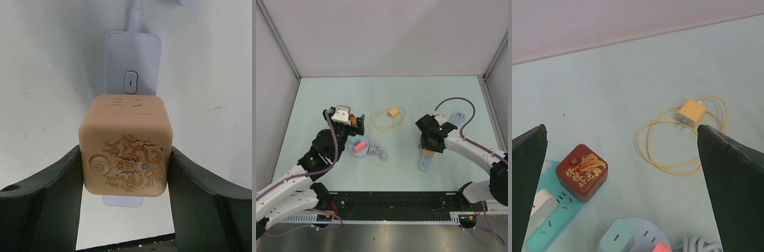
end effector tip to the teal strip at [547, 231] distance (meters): 0.285
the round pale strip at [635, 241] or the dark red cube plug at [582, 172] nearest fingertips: dark red cube plug
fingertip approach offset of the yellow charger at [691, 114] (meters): 0.204
